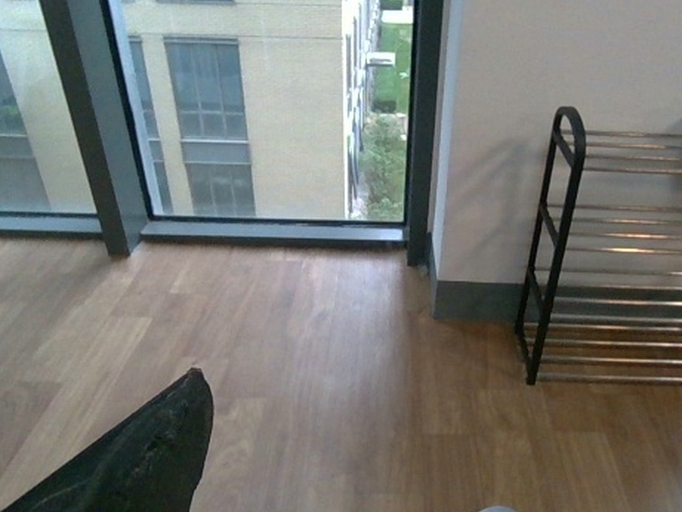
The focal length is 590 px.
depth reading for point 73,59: 4.7 feet
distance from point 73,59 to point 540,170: 3.6 feet
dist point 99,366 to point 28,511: 4.1 feet
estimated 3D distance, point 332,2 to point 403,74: 0.8 feet
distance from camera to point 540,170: 3.5 feet
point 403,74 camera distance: 4.7 feet
